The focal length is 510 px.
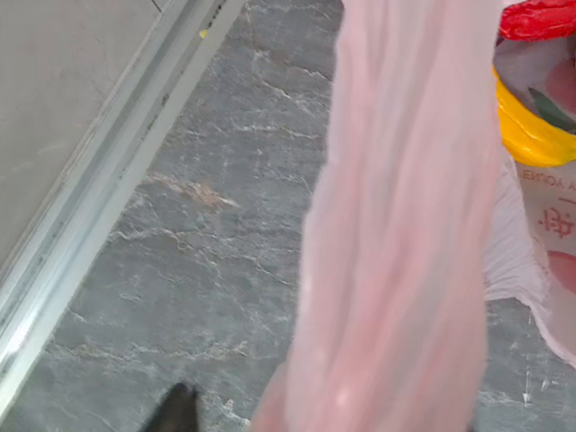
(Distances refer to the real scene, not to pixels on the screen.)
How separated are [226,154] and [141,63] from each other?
13.2 cm

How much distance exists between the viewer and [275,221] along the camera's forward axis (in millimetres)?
341

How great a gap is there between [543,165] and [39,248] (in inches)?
14.39

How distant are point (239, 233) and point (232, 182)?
0.03m

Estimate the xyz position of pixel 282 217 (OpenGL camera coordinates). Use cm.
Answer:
(-0.3, 0.2, -34.1)

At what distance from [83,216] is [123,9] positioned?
15.2cm

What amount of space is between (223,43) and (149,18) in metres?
0.10

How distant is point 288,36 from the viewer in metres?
0.36

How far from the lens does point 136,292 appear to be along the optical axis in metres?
0.35

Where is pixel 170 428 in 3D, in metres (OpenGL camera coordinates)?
(-0.019, -0.031, -0.089)

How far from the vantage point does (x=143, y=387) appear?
0.34 m

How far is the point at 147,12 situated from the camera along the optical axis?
16.24 inches

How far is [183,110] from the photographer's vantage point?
363 mm

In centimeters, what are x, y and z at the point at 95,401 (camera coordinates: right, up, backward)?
(-12.0, -10.5, -34.7)

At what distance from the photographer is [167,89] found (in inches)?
14.83

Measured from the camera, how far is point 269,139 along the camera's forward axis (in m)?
0.35

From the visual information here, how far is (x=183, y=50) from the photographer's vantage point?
38.2cm
